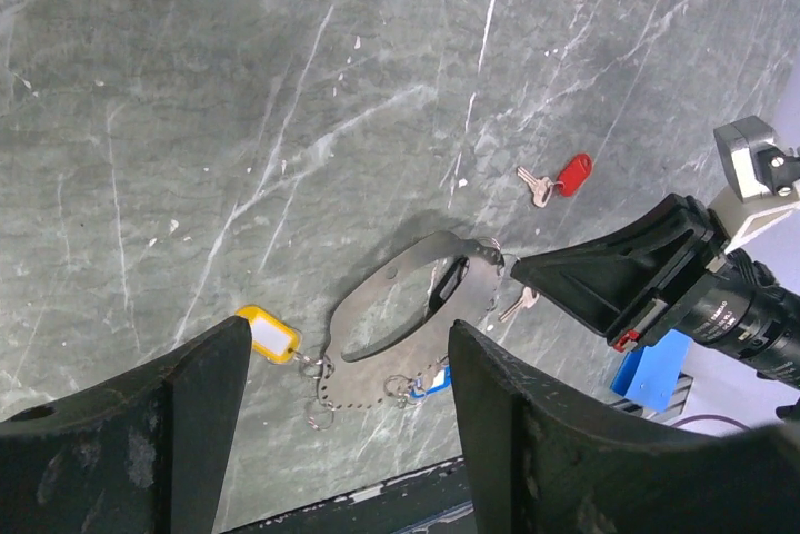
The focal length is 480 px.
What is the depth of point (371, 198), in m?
0.31
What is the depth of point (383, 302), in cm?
34.5
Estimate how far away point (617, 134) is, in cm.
45.3
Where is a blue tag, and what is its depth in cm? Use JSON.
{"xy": [438, 381], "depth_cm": 40.6}
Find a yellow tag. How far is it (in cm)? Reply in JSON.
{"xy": [272, 337], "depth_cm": 29.6}
